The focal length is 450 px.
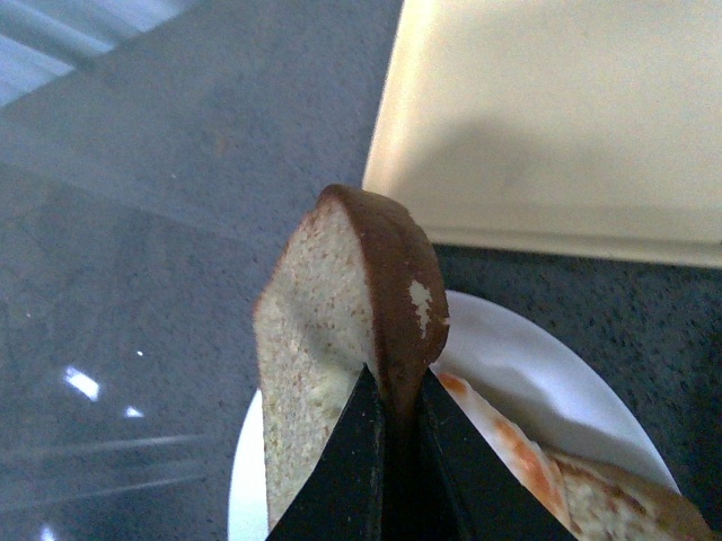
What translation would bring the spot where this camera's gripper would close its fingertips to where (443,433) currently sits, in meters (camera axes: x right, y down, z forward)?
(0.006, 0.004, -0.025)

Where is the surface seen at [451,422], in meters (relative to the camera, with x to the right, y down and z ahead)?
(0.016, 0.025, 0.078)

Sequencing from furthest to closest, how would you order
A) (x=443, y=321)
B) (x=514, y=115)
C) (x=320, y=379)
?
(x=514, y=115) > (x=320, y=379) > (x=443, y=321)

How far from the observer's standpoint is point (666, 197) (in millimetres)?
164

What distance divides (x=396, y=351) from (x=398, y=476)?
0.022 metres

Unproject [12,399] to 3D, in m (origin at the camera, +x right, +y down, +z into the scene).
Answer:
(-0.400, 0.142, 0.511)

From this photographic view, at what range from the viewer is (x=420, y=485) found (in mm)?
80

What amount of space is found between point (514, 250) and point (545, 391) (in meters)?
0.066

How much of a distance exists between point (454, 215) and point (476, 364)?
7.7 centimetres

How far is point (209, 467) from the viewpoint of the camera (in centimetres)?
29.6

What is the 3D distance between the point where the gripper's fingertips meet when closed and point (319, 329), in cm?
2.9

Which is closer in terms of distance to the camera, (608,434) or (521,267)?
(608,434)

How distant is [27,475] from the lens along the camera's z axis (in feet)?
1.477

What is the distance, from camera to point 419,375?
0.283 feet

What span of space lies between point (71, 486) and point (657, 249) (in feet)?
1.570

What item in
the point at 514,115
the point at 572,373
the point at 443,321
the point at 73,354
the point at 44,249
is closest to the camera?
the point at 443,321

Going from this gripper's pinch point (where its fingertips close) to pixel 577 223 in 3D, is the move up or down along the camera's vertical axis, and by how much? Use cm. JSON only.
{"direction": "up", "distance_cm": 4.4}

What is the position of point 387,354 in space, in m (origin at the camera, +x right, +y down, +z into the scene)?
(0.005, 0.015, 0.085)

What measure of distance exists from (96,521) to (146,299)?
185 millimetres

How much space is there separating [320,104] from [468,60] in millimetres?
111

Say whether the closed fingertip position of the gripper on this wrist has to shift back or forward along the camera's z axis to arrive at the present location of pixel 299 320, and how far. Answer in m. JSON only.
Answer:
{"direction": "forward", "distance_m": 0.039}

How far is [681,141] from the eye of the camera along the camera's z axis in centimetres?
16.5

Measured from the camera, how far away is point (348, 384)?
10.3cm

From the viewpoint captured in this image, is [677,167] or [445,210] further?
[445,210]

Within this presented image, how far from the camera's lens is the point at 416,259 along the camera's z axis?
10.1 centimetres

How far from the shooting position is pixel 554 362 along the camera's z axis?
0.153m

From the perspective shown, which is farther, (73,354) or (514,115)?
(73,354)
